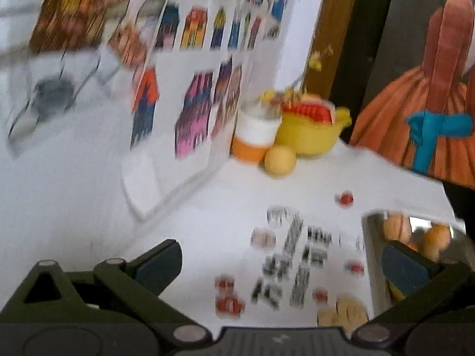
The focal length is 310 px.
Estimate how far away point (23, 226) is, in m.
0.17
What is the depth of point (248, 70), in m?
0.57
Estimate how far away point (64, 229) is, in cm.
22.0
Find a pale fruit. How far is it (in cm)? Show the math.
Location: (279, 158)
Edge pixels: (264, 161), (296, 161)
Apparent size = 296 − 264 = 32 px
Physical size ≈ 5.8 cm
Depth = focal length × physical size ÷ apparent size = 310 × 5.8 ÷ 32 = 56.2 cm
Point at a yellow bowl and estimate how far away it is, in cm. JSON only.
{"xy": [308, 137], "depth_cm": 63.5}
